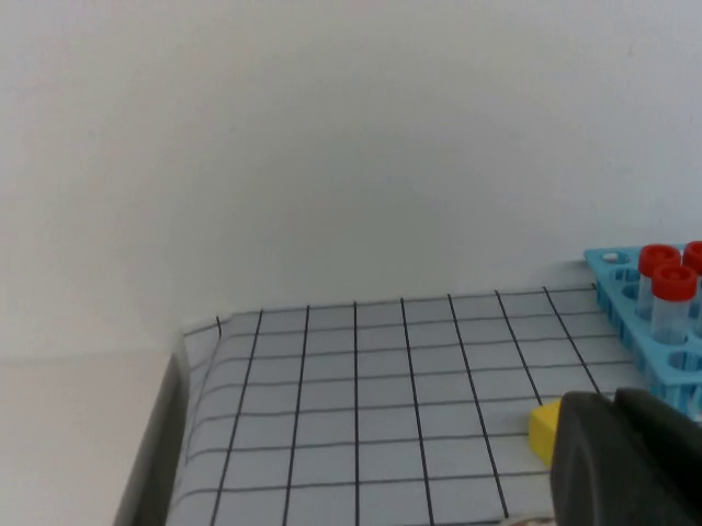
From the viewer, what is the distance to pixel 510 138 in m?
0.640

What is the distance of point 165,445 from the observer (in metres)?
0.668

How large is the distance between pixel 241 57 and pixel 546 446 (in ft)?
1.374

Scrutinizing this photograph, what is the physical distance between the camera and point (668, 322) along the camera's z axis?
52.4 cm

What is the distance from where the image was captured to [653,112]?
2.033 feet

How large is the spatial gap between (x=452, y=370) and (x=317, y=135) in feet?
0.841

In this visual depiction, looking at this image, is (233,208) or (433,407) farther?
(233,208)

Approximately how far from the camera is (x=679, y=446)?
0.093 meters

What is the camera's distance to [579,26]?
59.0cm

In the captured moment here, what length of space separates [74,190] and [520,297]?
0.472 metres

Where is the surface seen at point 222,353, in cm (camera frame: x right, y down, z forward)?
(-13.1, 8.3, 66.6)

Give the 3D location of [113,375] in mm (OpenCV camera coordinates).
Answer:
(-258, 113, 721)

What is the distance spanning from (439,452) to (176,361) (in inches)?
14.27

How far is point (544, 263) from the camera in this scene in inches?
27.79

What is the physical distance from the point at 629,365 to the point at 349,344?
0.258 meters

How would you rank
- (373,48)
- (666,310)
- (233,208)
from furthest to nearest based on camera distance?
1. (233,208)
2. (373,48)
3. (666,310)

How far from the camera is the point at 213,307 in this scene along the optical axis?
0.735 m

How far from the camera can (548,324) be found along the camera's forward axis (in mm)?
667

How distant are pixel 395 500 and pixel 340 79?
14.53 inches

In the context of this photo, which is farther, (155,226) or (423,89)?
(155,226)

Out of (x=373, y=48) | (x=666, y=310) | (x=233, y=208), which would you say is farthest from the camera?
(x=233, y=208)

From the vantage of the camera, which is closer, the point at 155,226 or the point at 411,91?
the point at 411,91

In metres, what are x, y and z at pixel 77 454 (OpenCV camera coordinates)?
(-0.250, 0.167, 0.608)
